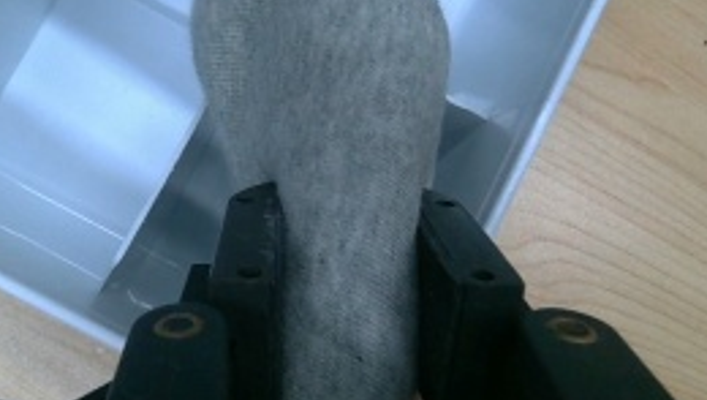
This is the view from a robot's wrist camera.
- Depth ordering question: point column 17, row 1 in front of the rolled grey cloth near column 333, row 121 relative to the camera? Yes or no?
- No.
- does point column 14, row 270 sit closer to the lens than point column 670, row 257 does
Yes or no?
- Yes.
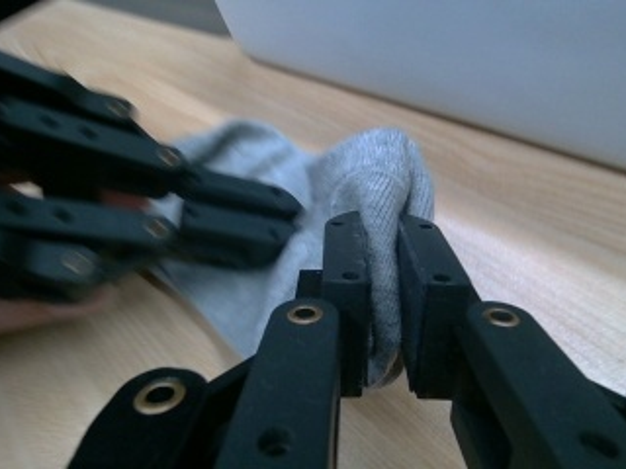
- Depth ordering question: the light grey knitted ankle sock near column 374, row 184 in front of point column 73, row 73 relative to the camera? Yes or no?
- Yes.
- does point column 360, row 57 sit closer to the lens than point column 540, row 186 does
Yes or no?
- No.
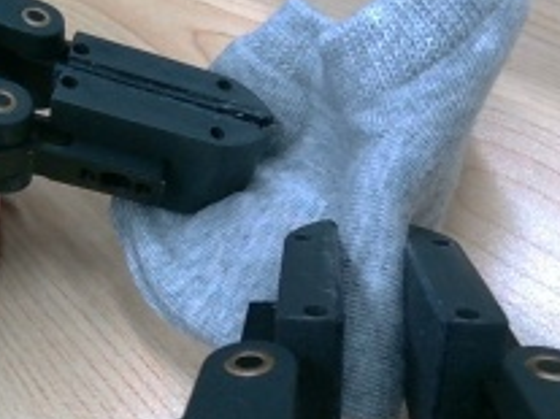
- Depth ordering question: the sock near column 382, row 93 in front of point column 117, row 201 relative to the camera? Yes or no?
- Yes.
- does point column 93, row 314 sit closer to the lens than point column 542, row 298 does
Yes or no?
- No.
